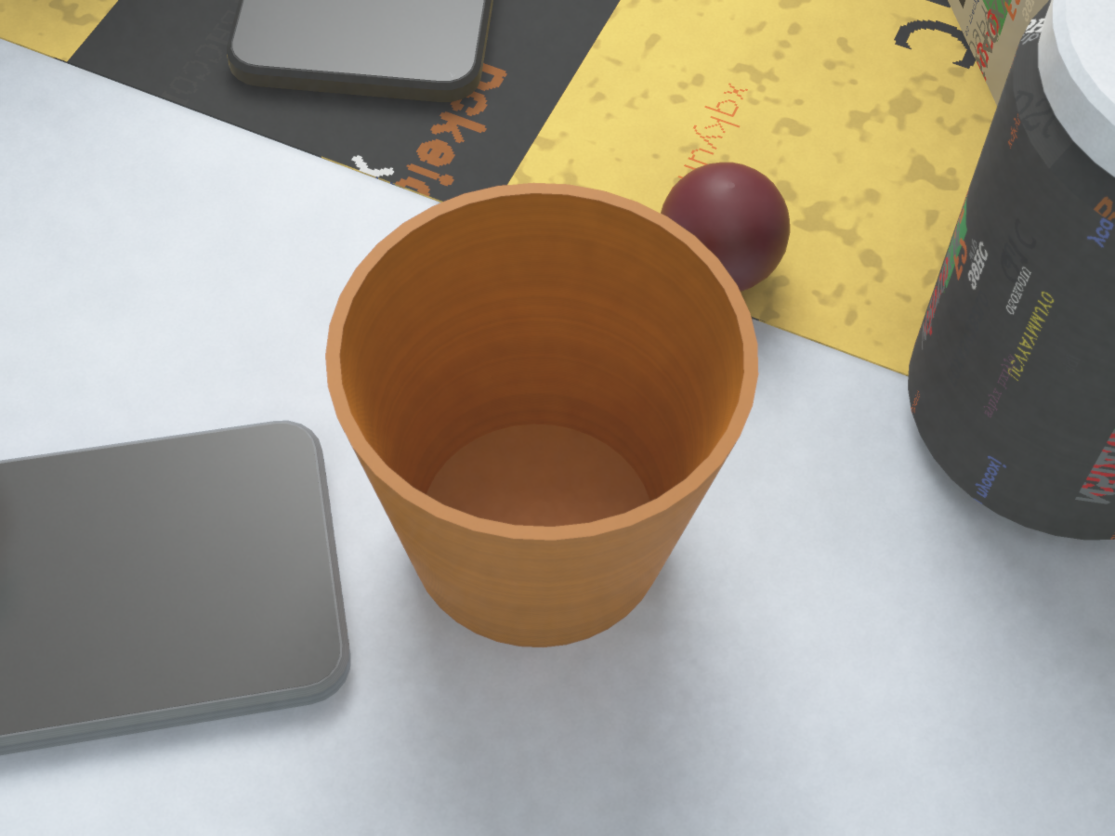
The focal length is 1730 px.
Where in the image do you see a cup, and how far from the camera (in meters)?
[541, 399], 0.433 meters

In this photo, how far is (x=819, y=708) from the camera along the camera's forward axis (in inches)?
15.91

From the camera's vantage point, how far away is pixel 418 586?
41.9 cm

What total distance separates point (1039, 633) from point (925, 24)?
0.664 ft

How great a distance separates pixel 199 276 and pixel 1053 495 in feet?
0.752

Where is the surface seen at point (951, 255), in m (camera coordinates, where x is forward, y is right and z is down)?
(0.403, 0.092, -0.038)

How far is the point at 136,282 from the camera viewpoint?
465 mm

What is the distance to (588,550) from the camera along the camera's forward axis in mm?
346

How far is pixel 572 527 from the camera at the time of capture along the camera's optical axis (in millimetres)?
339

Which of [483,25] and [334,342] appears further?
[483,25]

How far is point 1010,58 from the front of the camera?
1.610ft

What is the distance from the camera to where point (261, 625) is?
0.403m

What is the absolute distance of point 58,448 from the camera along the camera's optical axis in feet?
1.434

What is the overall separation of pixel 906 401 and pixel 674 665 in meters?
0.099

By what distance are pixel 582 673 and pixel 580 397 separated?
0.227 feet

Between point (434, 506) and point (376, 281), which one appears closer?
point (434, 506)

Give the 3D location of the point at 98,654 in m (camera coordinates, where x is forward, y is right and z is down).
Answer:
(0.398, -0.106, 0.055)

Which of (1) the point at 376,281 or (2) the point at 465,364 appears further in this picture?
(2) the point at 465,364
